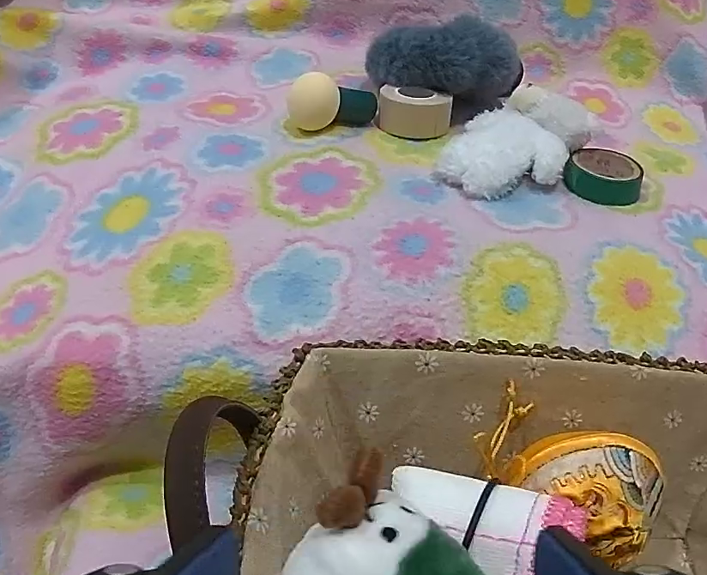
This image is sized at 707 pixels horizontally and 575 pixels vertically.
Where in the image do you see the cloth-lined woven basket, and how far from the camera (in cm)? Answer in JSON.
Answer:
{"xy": [522, 366], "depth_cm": 27.0}

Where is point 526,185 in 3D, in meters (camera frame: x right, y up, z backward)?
(0.104, 0.064, -0.379)

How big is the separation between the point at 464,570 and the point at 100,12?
51.8 cm

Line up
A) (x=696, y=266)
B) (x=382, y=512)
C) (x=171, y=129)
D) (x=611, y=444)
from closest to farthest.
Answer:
(x=382, y=512)
(x=611, y=444)
(x=696, y=266)
(x=171, y=129)

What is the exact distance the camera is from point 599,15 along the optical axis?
1.637ft

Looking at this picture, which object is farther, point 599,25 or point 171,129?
point 599,25

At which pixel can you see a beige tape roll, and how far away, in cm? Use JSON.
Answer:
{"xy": [415, 109], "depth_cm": 40.6}

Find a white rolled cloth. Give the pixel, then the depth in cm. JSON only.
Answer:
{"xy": [462, 512], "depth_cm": 21.8}

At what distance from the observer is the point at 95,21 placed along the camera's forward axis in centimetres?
47.0

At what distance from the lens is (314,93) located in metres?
0.396

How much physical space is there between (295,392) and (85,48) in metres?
0.375

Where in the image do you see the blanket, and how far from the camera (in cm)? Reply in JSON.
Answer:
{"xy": [128, 216], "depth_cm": 34.1}

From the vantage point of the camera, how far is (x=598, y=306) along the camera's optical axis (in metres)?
0.294

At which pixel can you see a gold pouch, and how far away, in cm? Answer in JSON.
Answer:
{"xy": [600, 482], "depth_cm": 23.1}

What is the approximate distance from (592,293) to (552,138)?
0.120 metres

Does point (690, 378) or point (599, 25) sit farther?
point (599, 25)

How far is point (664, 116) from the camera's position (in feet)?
1.592

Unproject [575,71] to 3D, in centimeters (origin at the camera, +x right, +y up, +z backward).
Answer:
(18.8, 19.4, -51.4)

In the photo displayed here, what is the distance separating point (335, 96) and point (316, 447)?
0.778ft

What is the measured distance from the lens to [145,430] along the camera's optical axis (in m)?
0.283

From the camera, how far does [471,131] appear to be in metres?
0.385

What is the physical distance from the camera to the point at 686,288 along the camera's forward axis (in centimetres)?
30.1

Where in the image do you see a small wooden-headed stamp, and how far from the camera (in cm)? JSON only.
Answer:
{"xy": [325, 102], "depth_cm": 39.8}
